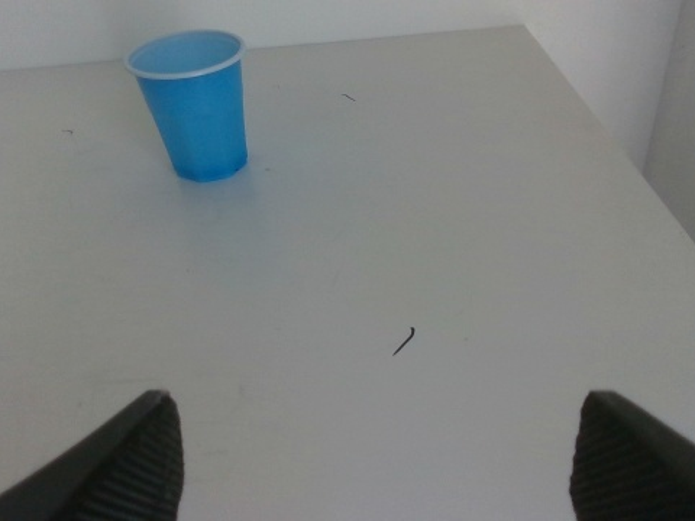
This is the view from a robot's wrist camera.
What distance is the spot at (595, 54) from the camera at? The spot at (595, 54) sits about 646 millimetres away.
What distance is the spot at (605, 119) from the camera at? The spot at (605, 119) sits about 693 millimetres away.
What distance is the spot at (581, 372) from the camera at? The spot at (581, 372) sits about 291 millimetres away.
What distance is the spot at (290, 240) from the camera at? The spot at (290, 240) sits about 379 millimetres away.
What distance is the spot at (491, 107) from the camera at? The spot at (491, 107) sits about 493 millimetres away.
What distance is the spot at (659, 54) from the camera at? The spot at (659, 54) sits about 652 millimetres away.
